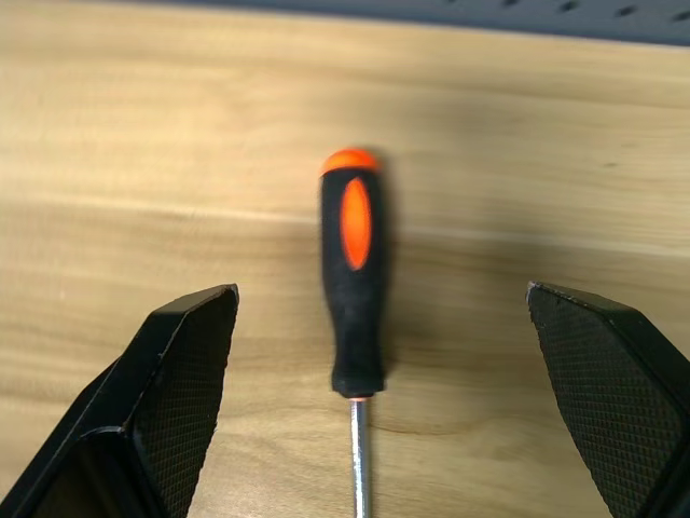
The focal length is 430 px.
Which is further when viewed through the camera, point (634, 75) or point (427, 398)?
point (634, 75)

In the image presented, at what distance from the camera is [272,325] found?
16.5 cm

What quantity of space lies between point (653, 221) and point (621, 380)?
0.144 m

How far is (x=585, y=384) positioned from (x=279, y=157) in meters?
0.148

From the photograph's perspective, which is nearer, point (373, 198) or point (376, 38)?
point (373, 198)

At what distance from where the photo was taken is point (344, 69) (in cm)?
20.2

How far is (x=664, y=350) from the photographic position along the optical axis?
0.067m

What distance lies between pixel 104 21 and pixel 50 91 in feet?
0.154

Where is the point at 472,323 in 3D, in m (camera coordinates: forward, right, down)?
(0.164, 0.049, 0.024)

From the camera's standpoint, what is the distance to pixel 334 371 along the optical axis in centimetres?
15.1

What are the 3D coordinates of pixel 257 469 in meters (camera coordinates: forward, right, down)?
(0.150, -0.031, 0.074)

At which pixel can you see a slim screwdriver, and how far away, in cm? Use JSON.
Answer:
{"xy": [354, 283], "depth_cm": 15.6}

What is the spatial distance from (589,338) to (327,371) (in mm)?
101

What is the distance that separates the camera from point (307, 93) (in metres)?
0.198

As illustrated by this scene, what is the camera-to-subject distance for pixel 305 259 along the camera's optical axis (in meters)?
0.173

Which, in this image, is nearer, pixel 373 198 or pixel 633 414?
pixel 633 414

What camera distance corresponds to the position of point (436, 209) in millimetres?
181

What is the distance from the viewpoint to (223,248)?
0.175 m
